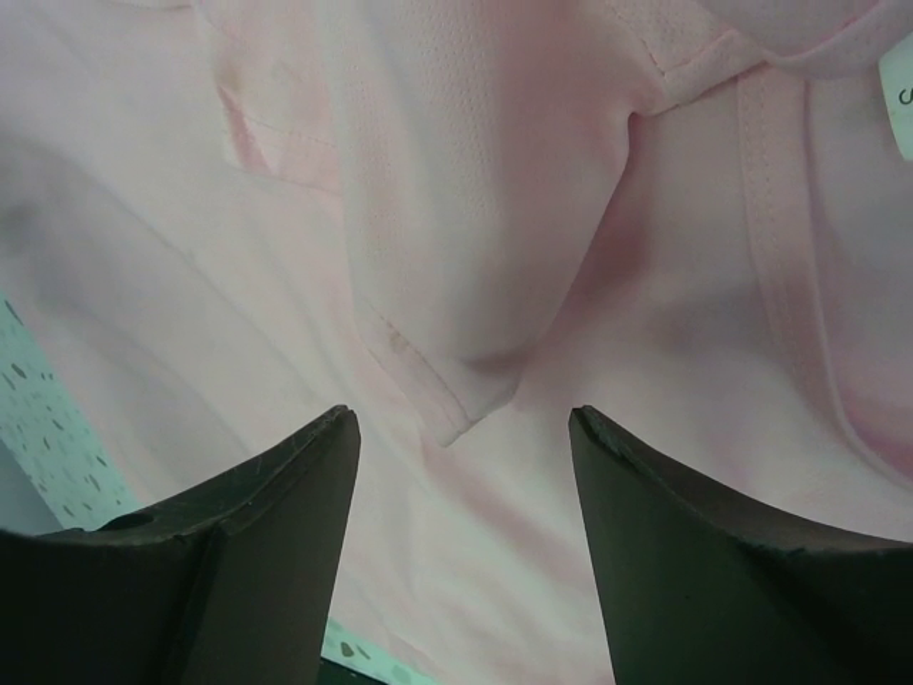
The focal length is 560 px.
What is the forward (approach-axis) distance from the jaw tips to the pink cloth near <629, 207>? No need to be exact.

~5 centimetres

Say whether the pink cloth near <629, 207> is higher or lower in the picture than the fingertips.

higher

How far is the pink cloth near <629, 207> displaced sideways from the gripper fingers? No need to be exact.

right by 5 centimetres

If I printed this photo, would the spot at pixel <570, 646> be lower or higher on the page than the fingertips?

lower

